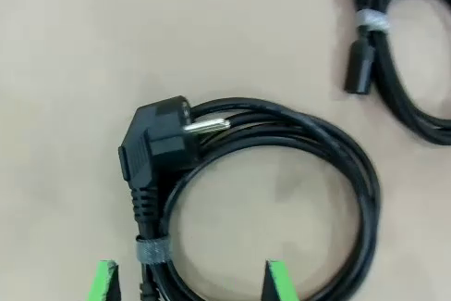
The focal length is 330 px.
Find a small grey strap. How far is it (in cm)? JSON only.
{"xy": [153, 252], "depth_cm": 17.5}
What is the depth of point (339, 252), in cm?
19.7
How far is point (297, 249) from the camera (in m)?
0.198
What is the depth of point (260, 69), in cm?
18.1
